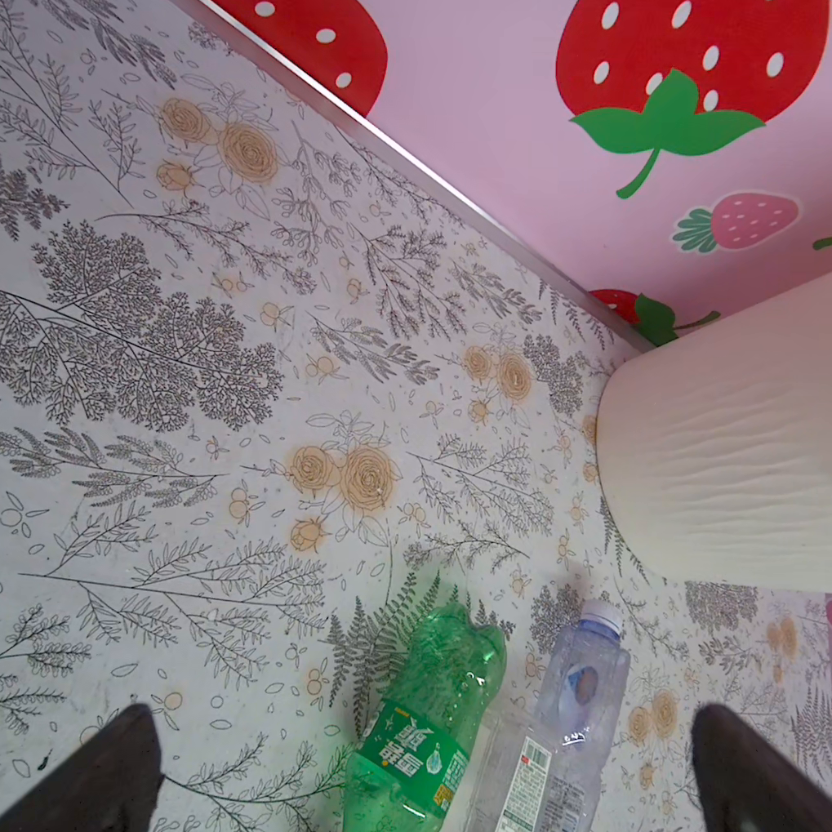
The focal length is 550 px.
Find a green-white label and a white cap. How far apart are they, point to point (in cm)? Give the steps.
Green-white label: pixel (407, 745), depth: about 30.0 cm
White cap: pixel (597, 611), depth: about 43.5 cm
Gap in the image plane: about 14.7 cm
Depth gap = 43.5 - 30.0 = 13.5 cm
Straight-line distance = sqrt(gap in the image plane^2 + depth gap^2) = sqrt(14.7^2 + 13.5^2) = 20.0 cm
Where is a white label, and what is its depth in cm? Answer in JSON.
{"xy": [521, 809], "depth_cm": 32.7}
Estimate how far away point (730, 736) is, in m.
0.082
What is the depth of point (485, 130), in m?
0.448
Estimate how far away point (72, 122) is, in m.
0.310
